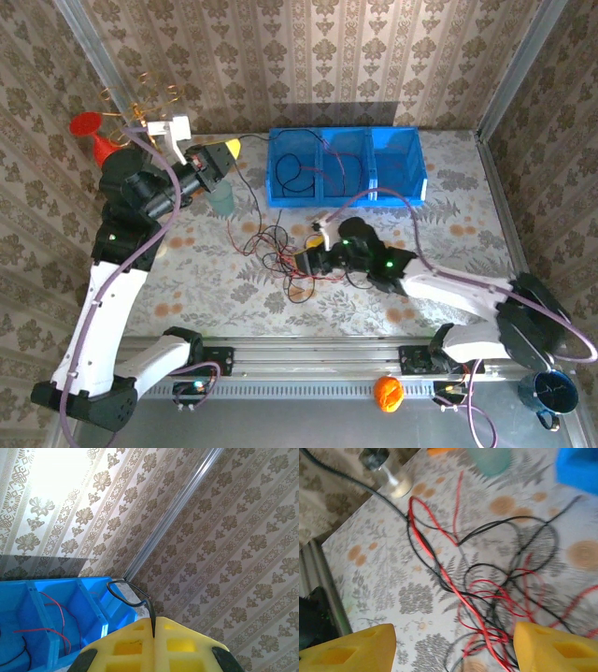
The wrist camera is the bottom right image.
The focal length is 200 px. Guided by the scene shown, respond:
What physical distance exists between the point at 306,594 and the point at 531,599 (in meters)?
0.47

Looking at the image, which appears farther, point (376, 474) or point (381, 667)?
point (376, 474)

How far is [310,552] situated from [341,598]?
0.800ft

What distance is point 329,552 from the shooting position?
1.641 ft

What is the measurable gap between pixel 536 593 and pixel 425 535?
21.6cm

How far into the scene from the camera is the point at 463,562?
308mm

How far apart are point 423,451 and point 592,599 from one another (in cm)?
51.8

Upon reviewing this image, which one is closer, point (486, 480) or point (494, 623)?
point (494, 623)

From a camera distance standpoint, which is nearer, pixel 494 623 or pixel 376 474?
pixel 494 623

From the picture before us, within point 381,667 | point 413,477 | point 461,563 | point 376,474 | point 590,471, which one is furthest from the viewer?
point 413,477

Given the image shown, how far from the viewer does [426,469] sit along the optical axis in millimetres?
487

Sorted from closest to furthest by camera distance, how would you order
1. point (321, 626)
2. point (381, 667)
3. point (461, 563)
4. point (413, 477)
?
1. point (381, 667)
2. point (461, 563)
3. point (321, 626)
4. point (413, 477)

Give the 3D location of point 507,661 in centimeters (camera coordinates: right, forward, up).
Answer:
(6.3, 21.7, -10.9)

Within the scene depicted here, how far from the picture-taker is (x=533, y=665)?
74 mm

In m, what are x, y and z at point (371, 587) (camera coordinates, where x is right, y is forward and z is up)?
(-0.139, 0.372, -0.050)

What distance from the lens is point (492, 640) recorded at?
0.23 m

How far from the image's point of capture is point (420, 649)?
271 millimetres

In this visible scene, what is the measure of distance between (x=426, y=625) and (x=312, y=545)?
461 millimetres

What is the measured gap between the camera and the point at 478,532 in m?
0.32

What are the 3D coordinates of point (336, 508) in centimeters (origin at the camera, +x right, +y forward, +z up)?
(-32.2, 58.1, 14.8)

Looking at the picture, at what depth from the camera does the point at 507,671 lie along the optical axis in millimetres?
210

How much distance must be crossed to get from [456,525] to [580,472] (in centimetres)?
18.9

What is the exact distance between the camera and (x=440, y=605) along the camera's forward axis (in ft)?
0.95
